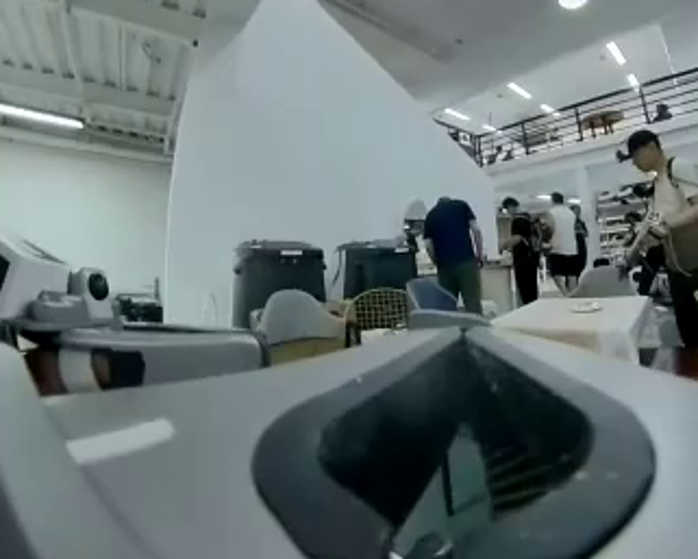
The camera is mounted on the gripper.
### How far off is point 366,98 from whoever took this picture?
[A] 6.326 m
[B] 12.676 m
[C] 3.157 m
C

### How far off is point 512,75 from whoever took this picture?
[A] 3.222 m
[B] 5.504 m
B

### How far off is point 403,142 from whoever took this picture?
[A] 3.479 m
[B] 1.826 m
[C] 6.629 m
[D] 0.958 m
A

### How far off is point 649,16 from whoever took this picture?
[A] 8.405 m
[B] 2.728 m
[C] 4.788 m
B

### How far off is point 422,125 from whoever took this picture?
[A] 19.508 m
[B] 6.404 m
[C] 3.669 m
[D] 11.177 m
C

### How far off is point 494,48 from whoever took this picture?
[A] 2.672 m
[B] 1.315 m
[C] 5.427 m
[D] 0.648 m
C

